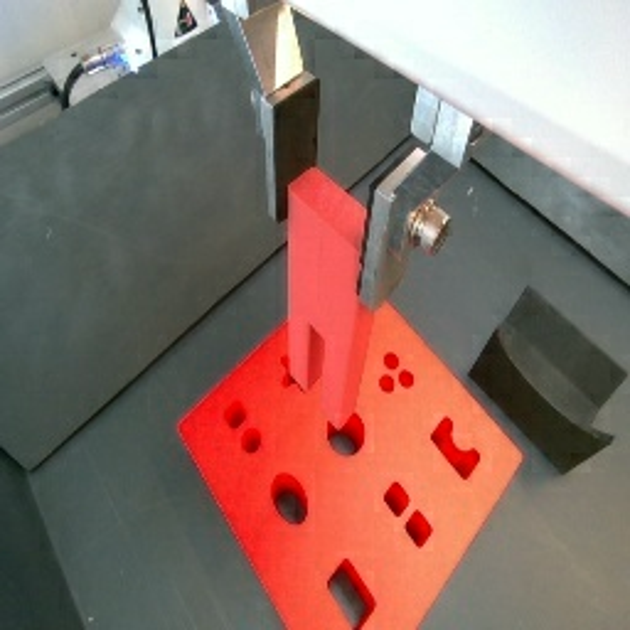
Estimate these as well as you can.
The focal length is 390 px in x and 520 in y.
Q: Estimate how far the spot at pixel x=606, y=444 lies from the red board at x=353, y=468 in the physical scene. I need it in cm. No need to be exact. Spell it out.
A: twenty-two centimetres
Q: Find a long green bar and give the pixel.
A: not visible
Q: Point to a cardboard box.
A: no cardboard box visible
